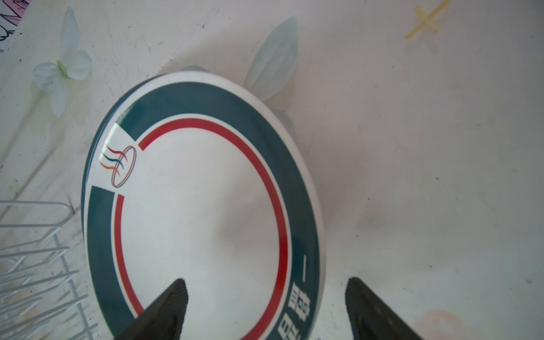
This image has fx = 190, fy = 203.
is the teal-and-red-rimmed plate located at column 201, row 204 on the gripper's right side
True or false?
False.

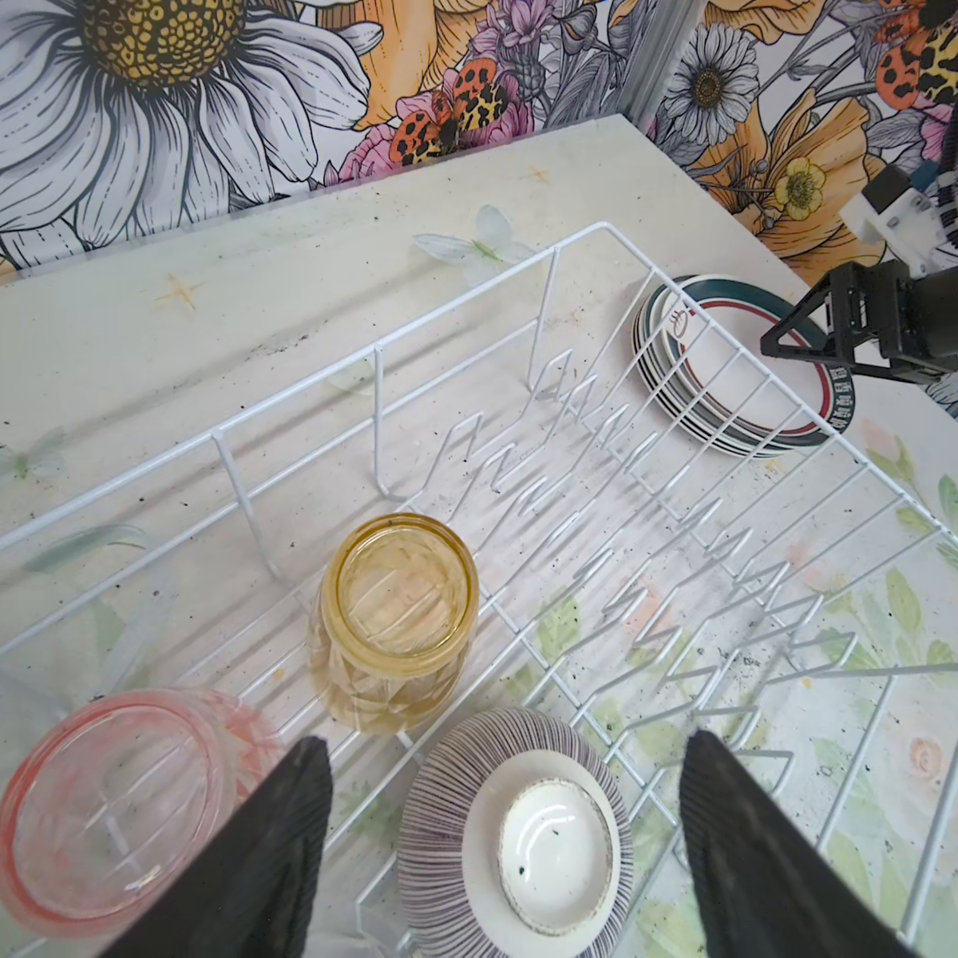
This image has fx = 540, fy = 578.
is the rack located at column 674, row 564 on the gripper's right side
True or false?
True.

